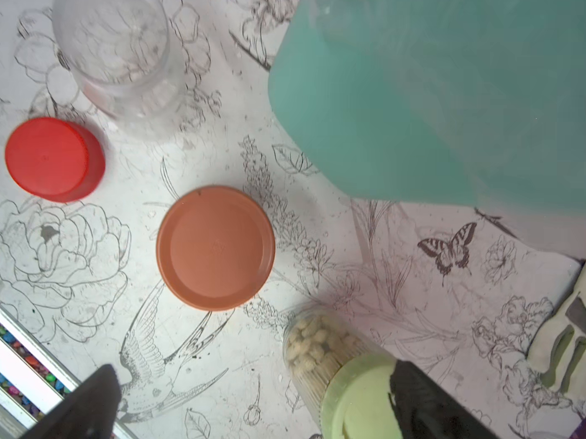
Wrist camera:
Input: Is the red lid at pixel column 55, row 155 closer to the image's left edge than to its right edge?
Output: yes
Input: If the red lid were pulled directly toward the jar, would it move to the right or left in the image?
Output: right
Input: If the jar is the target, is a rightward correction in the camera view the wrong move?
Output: no
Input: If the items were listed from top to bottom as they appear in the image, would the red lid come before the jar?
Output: yes
